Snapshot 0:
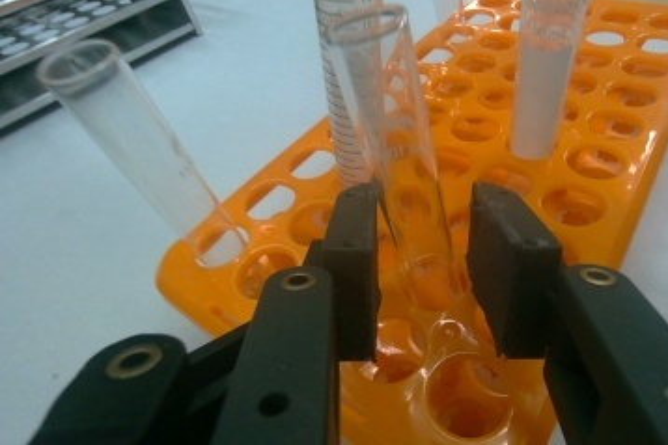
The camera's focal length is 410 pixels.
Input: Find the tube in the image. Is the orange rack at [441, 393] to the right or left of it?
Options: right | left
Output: right
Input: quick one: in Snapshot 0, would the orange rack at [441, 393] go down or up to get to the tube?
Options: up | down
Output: up
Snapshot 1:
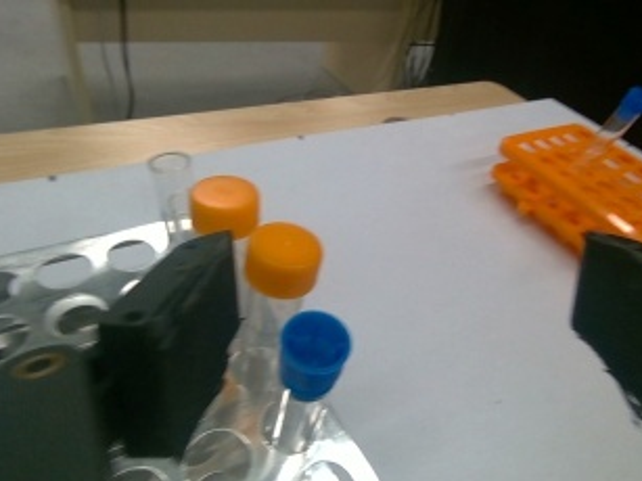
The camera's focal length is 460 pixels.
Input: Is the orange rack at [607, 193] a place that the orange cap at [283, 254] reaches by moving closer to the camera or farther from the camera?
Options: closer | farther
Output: farther
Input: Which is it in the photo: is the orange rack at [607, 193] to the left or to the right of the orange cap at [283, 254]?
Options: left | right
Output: right
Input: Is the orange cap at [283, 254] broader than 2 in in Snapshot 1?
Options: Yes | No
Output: No
